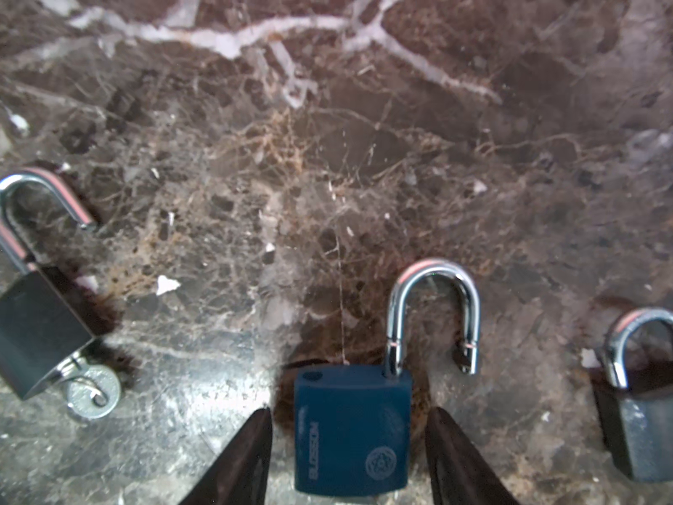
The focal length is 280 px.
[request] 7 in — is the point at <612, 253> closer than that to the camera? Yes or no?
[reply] yes
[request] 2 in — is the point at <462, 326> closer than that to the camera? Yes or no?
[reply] no
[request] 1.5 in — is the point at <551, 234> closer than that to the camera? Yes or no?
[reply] no
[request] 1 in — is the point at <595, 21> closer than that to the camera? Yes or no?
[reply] no
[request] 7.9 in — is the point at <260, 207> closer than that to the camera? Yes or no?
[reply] yes
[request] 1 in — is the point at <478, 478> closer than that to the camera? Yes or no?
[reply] no
